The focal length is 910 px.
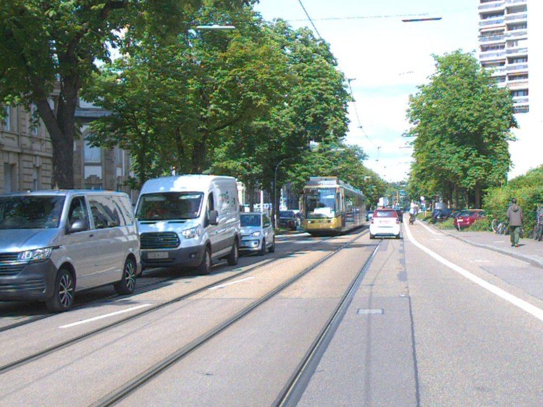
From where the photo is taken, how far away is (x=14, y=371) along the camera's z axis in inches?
363

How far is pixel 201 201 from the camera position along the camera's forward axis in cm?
2335

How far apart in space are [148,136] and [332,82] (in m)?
34.4

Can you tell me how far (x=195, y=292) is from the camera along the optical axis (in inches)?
694

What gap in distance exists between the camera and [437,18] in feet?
127

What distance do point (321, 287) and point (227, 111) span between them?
86.5ft

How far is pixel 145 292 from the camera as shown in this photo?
58.8ft

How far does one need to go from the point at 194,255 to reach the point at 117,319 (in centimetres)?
857

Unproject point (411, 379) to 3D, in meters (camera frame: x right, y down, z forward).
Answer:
(1.26, 1.51, 8.15)

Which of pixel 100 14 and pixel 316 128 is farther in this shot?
pixel 316 128

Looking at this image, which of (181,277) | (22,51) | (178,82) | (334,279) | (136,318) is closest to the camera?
(136,318)

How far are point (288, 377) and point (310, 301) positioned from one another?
23.0 ft

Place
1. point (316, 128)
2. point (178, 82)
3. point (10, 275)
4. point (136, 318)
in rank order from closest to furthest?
point (136, 318)
point (10, 275)
point (178, 82)
point (316, 128)

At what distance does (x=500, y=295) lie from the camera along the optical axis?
50.8 ft

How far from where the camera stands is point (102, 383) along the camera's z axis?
839 centimetres

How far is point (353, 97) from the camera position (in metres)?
78.5

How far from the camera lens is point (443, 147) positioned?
71291mm

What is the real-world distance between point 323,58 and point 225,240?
55720mm

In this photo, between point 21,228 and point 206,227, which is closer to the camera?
point 21,228

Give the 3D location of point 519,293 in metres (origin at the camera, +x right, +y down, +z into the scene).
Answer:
(4.41, 1.53, 15.97)

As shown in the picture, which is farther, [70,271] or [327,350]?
[70,271]

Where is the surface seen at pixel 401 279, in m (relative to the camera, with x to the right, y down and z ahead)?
(2.78, 1.56, 19.33)

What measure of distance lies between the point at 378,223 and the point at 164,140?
11474 millimetres
